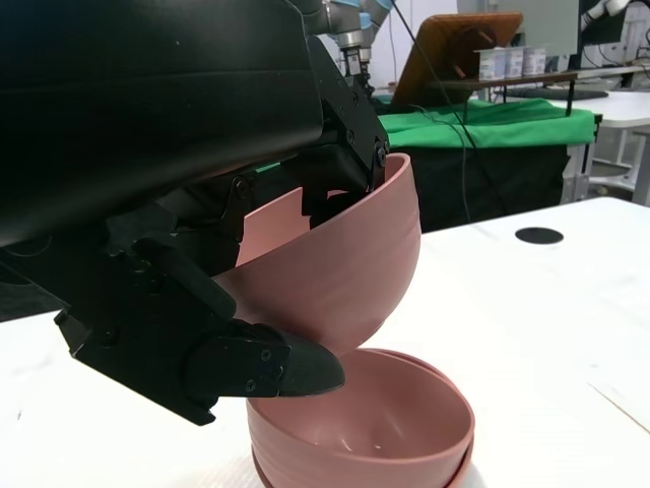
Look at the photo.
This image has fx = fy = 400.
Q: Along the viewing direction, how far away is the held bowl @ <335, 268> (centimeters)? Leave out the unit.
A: 12.9
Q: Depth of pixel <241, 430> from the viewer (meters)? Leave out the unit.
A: 0.293
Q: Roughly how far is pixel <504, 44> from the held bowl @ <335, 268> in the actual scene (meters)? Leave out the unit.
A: 1.074
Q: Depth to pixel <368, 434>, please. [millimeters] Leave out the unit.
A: 261
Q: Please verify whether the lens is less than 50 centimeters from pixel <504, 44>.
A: No
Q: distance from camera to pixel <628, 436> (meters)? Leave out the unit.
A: 0.255
